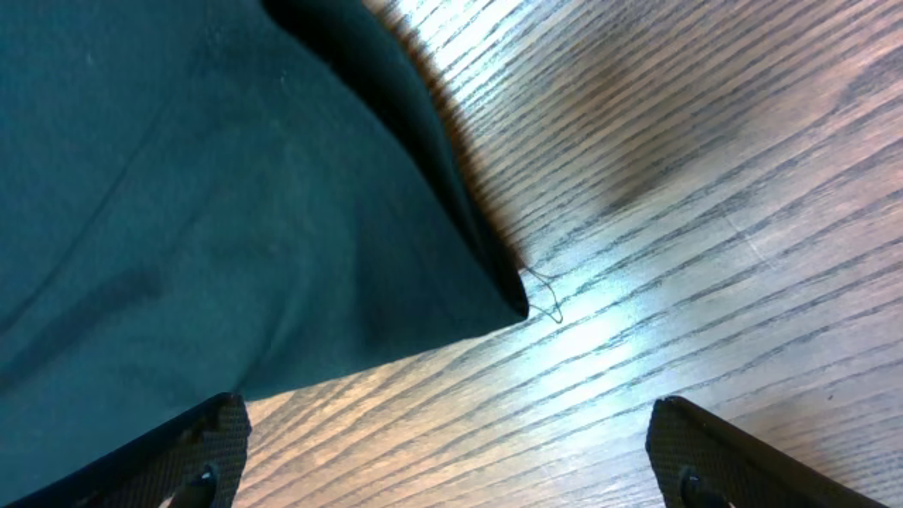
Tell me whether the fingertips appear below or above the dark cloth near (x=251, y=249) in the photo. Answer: below
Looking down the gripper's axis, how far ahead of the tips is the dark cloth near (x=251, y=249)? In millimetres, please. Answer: 66 mm
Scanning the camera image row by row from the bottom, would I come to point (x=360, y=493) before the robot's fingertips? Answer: yes
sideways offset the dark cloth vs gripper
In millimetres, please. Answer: left by 65 mm
